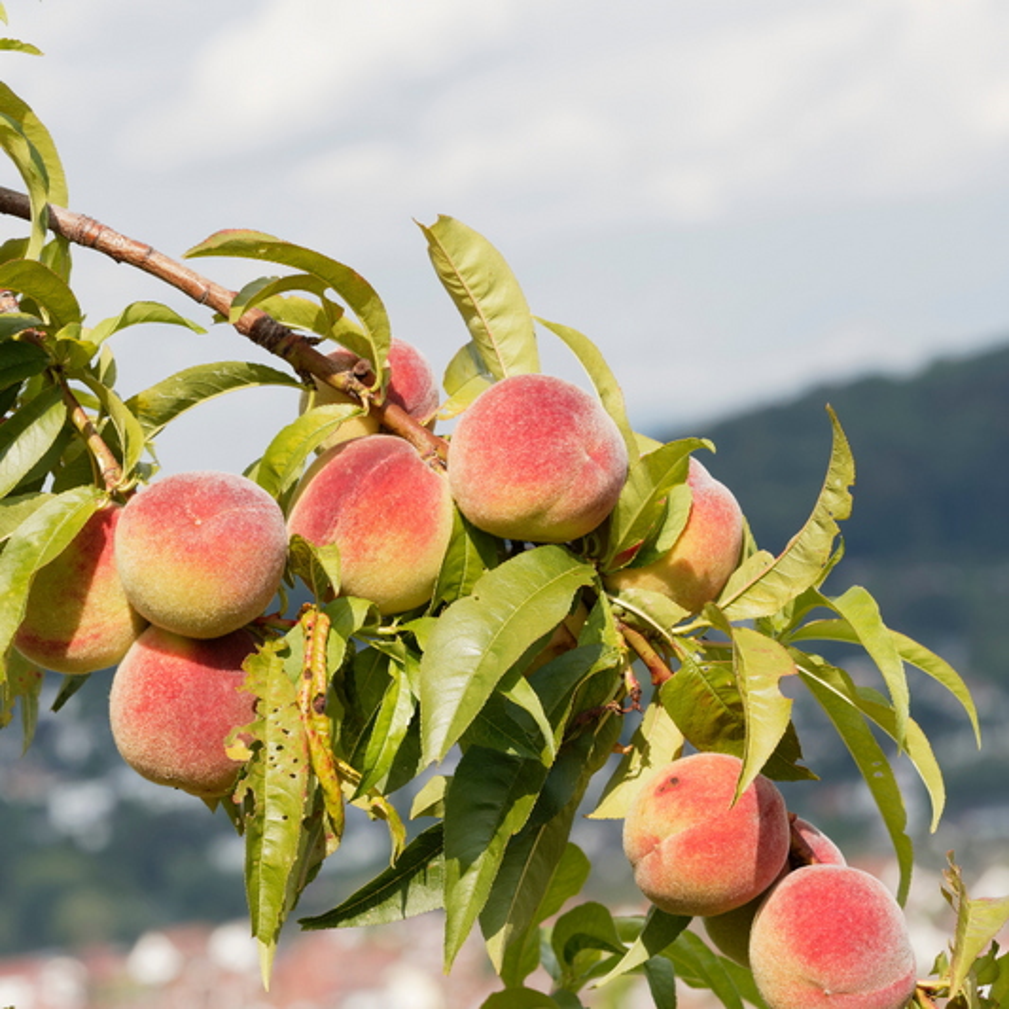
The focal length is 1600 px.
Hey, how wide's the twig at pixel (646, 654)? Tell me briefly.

The real-world width of the twig at pixel (646, 654) is close to 0.6 cm.

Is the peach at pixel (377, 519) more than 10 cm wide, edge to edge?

no

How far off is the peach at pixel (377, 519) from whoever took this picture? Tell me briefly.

The peach at pixel (377, 519) lies at roughly 60.9 cm from the camera.

